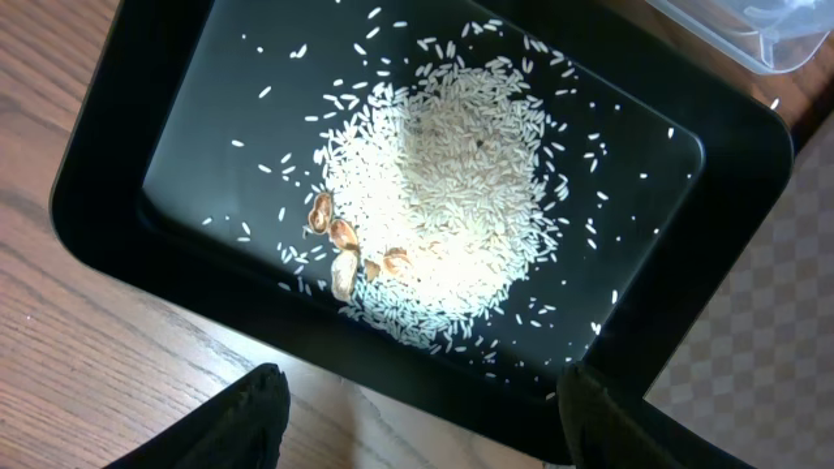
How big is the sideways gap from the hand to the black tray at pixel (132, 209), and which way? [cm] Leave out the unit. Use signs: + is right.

-13.9

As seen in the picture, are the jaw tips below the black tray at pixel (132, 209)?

yes

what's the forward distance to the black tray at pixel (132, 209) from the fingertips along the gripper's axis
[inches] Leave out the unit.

4.6

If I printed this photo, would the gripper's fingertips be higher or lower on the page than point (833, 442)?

higher

